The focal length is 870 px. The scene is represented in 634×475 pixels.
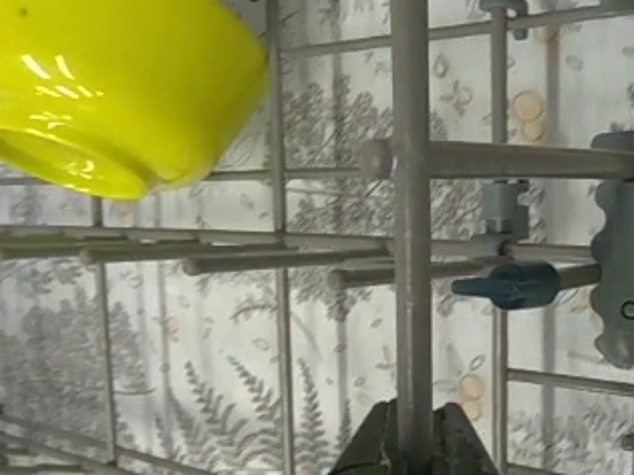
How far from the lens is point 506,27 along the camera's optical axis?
0.890 ft

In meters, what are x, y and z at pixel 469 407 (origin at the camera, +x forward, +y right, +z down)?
(0.295, 0.053, 0.059)

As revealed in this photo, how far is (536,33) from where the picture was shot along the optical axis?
272mm

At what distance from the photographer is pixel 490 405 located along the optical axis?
0.948 feet

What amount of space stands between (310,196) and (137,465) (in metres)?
0.179

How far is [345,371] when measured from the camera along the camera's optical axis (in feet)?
1.100

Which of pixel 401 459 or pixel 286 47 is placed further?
pixel 286 47

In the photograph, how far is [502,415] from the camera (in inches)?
11.05

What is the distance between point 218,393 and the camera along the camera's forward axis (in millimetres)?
388

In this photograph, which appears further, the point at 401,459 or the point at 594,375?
the point at 594,375

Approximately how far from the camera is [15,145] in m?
0.315

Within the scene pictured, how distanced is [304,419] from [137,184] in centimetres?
11.5

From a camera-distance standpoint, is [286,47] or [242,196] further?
[242,196]

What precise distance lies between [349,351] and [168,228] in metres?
0.117

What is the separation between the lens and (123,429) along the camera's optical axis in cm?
43.9

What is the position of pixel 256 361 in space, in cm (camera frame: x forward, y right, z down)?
(36.9, -2.4, 5.2)

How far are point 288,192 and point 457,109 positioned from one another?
0.086 meters

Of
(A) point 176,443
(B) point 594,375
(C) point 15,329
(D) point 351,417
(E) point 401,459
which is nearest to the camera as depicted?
(E) point 401,459

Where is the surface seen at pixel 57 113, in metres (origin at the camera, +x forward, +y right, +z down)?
(0.279, -0.077, -0.037)

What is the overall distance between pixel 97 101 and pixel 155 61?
21mm

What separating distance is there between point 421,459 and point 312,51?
9.45 inches

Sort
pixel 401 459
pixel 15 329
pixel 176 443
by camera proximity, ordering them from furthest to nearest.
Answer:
1. pixel 15 329
2. pixel 176 443
3. pixel 401 459

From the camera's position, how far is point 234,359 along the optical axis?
14.90 inches
